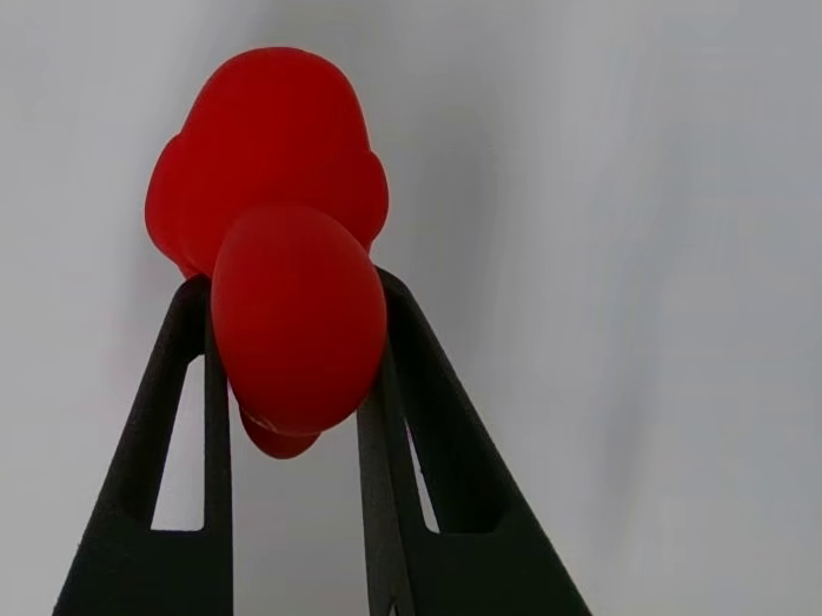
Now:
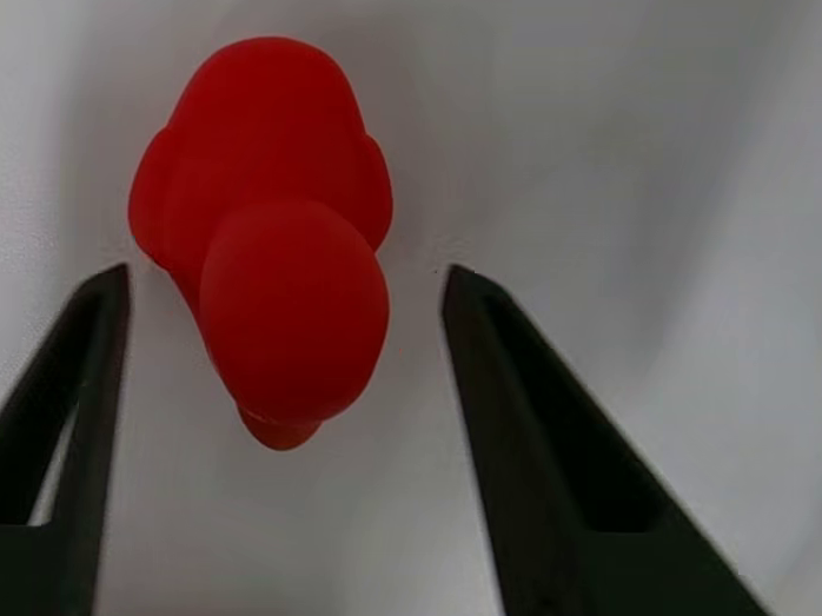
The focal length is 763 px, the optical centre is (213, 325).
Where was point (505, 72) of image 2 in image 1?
[601, 336]
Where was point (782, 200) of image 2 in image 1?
[785, 402]
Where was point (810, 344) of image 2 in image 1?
out of view
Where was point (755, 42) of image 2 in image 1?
[736, 312]
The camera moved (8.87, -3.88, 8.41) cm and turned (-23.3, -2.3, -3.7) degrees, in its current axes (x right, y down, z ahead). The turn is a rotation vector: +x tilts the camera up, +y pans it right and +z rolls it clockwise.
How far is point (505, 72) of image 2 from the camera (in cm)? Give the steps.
Match in image 1: (601, 336)
Lens distortion: small
With the camera's turn undone = (601, 336) rotated by (23.3, 2.3, 3.7) degrees = (681, 36)
Shift in x = 681 − 505 = 176 px
Pixels from centre = 681 − 213 = 468 px
Depth = (focal length × move right − pixels from centre × move ahead) / shift = (763 × 8.87 − 468 × 8.41) / 176 = (6767.81 − 3935.88) / 176 = 2831.93 / 176 = 16.1 cm
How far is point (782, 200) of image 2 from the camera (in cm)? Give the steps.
Match in image 1: (785, 402)
Lens distortion: small
With the camera's turn undone = (785, 402) rotated by (23.3, 2.3, 3.7) degrees = (859, 123)
Shift in x = 859 − 782 = 77 px
Pixels from centre = 859 − 213 = 646 px
Depth = (focal length × move right − pixels from centre × move ahead) / shift = (763 × 8.87 − 646 × 8.41) / 77 = (6767.81 − 5432.86) / 77 = 1334.95 / 77 = 17.3 cm
